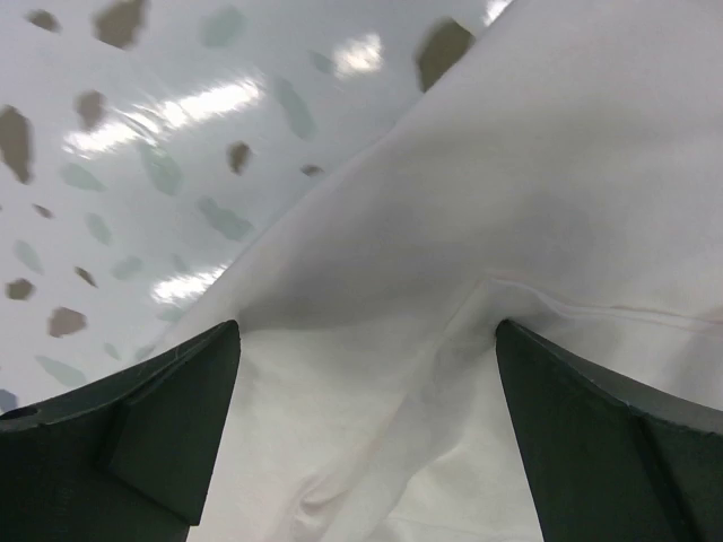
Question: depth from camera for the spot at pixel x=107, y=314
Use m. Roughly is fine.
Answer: 0.17 metres.

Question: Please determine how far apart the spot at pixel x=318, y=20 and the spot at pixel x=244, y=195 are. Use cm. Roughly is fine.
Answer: 6 centimetres.

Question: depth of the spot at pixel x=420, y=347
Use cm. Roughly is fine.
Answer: 15 centimetres.

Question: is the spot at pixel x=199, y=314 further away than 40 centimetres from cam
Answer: Nope.

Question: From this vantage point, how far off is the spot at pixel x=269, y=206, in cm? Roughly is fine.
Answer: 14 centimetres.

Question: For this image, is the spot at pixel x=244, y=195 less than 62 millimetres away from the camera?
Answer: Nope.

